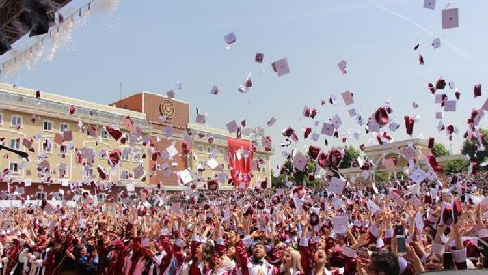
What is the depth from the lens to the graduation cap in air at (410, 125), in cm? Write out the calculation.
Edge pixels: (408, 115), (410, 136)
Real size parallel to the image plane ≈ 40.2 cm
Size in the image = sqrt((410 - 408)^2 + (136 - 115)^2) = 21 px
Focal length ≈ 450 px
Depth = focal length * real size / size in the image = 450 * 40.2 / 21 = 861.4 cm
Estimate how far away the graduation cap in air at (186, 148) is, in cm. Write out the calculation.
Edge pixels: (185, 140), (186, 155)
Real size parallel to the image plane ≈ 35.6 cm
Size in the image = sqrt((186 - 185)^2 + (155 - 140)^2) = 15 px
Depth = focal length * real size / size in the image = 450 * 35.6 / 15 = 1068.0 cm
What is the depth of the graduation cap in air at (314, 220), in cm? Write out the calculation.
Edge pixels: (313, 212), (313, 226)
Real size parallel to the image plane ≈ 21.3 cm
Size in the image = 226 - 212 = 14 px
Depth = focal length * real size / size in the image = 450 * 21.3 / 14 = 684.6 cm
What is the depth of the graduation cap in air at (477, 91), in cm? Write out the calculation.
Edge pixels: (477, 83), (477, 97)
Real size parallel to the image plane ≈ 28.0 cm
Size in the image = 97 - 83 = 14 px
Depth = focal length * real size / size in the image = 450 * 28.0 / 14 = 900.0 cm
